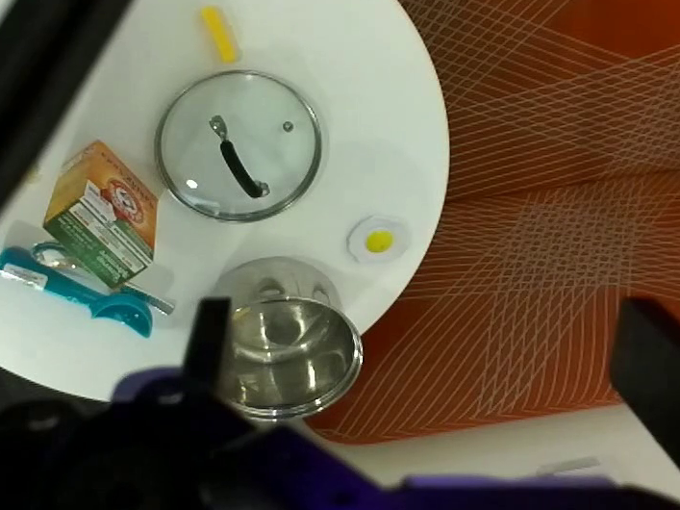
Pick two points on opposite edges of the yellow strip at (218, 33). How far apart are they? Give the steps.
Physical size ~ 5.5 cm
Opposite edges: (206, 7), (233, 63)
Apparent size = sqrt((233 - 206)**2 + (63 - 7)**2) = 62 px
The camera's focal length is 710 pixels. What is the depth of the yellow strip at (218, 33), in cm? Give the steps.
Distance from the camera = focal length * physical size / apparent size = 710 * 5.5 / 62 = 63.0 cm
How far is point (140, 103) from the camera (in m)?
0.685
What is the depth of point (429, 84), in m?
0.710
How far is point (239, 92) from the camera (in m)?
0.688
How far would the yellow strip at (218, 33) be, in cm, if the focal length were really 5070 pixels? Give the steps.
Distance from the camera = focal length * physical size / apparent size = 5070 * 5.5 / 62 = 449.8 cm
